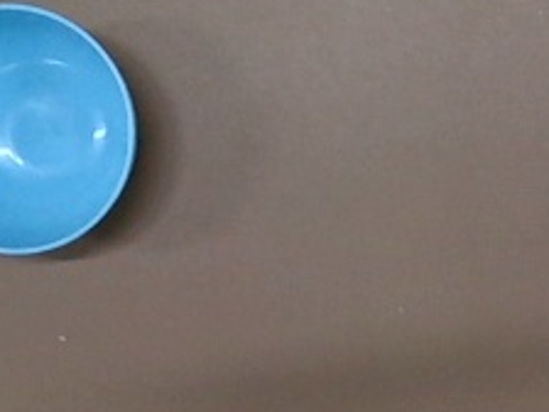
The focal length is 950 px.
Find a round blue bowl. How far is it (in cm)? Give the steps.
Position in the image: (15, 121)
Endpoints: (13, 3), (13, 253)
Apparent size = 253 − 3 = 250 px
Physical size ≈ 13.6 cm
Depth = focal length × physical size ÷ apparent size = 950 × 13.6 ÷ 250 = 51.7 cm
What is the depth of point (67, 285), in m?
0.568
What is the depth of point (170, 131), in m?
0.557
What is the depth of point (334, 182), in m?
0.558
